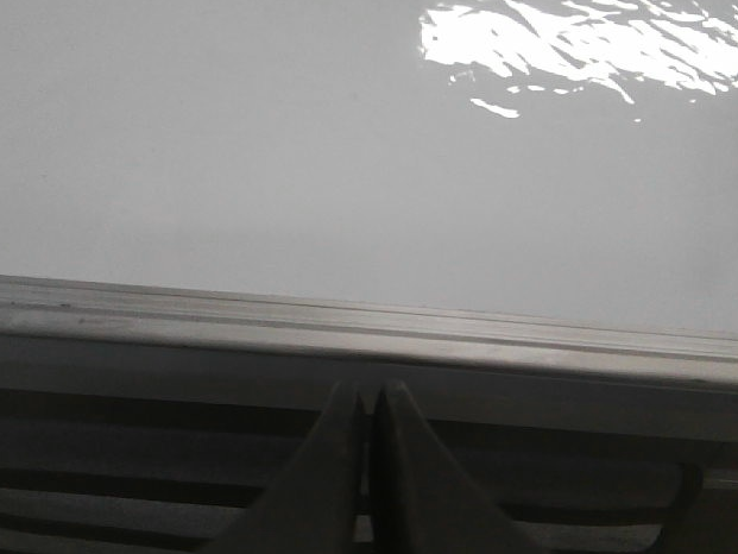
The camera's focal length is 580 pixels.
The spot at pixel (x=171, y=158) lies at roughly 8 inches from the camera.
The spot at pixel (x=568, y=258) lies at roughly 8 inches from the camera.
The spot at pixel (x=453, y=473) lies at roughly 3 inches from the camera.
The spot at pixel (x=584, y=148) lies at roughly 8 inches from the camera.
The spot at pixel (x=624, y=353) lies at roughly 8 inches from the camera.
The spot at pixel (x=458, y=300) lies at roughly 8 inches from the camera.
